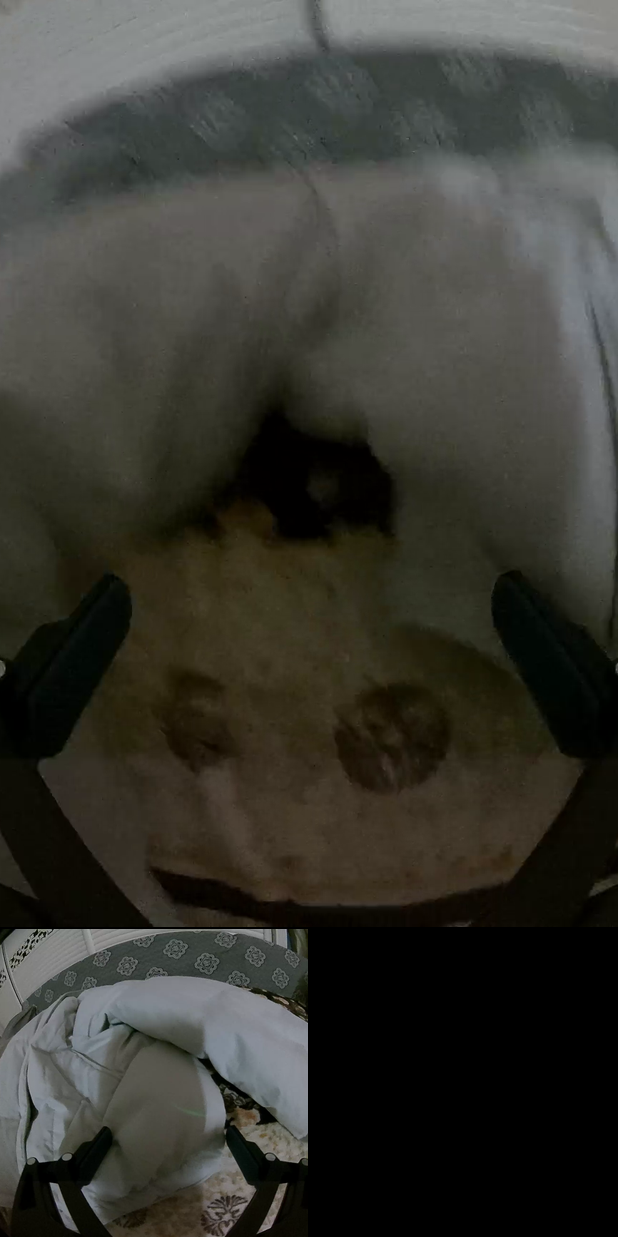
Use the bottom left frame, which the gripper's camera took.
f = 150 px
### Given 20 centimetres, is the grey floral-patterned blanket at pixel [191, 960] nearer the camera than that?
No.

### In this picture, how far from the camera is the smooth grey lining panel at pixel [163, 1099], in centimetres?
11.6 centimetres.

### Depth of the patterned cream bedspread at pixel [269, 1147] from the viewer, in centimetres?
10.8 centimetres.

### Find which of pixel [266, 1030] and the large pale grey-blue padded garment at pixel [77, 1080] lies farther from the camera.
The large pale grey-blue padded garment at pixel [77, 1080].

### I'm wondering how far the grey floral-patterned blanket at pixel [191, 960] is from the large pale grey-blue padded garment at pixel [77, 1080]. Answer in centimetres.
51.0 centimetres.

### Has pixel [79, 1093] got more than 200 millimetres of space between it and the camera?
No.

